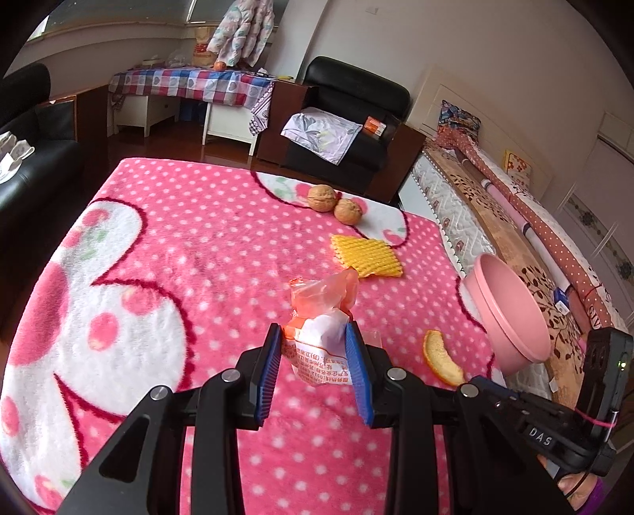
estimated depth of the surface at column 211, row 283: 19.3 cm.
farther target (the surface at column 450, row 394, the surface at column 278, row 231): The surface at column 278, row 231.
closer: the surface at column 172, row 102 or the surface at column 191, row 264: The surface at column 191, row 264.
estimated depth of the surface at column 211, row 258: 21.1 cm.
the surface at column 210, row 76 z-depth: 100.4 cm.
